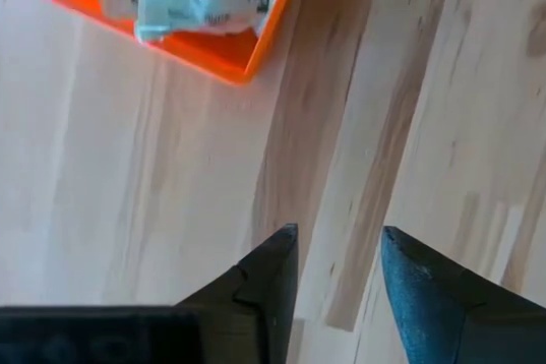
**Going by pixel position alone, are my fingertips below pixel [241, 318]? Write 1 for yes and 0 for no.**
0.

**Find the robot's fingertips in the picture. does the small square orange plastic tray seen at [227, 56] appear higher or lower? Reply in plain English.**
The small square orange plastic tray seen at [227, 56] is higher in the picture.

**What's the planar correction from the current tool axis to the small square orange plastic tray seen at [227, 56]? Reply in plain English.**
To center the small square orange plastic tray seen at [227, 56] on the tool axis, the gripper moves 66 millimeters left and 62 millimeters up.

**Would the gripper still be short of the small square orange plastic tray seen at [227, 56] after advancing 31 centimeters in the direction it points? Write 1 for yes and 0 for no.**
0

